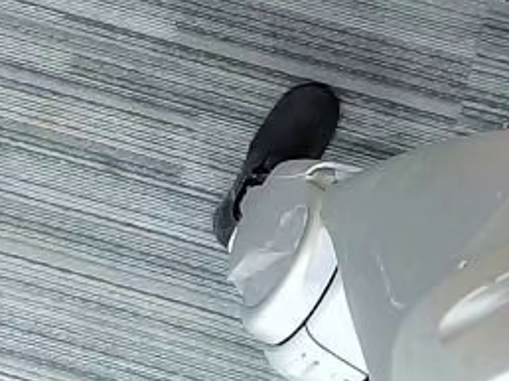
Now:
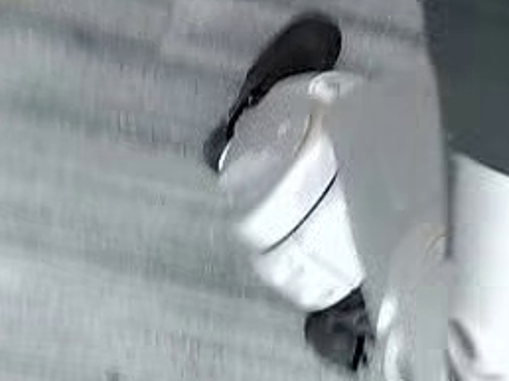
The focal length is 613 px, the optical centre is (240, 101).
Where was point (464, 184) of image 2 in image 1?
on the gripper
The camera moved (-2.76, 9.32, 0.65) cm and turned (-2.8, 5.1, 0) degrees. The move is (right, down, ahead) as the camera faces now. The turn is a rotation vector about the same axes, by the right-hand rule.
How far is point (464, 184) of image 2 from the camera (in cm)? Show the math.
In image 1: it moves with the camera, so can't triangulate
Depth by eye ~ 7.9 cm
